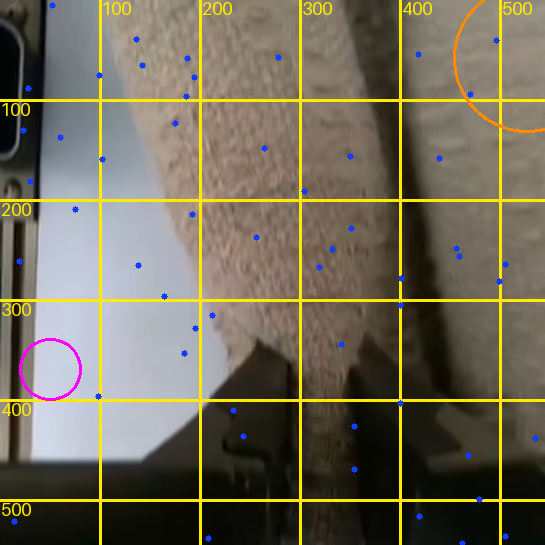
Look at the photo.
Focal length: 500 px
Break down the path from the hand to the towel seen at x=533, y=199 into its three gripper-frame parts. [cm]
The fingertips need to go 4.9 centimeters to the right, 3.4 centimeters up and 1.0 centimeters forward.

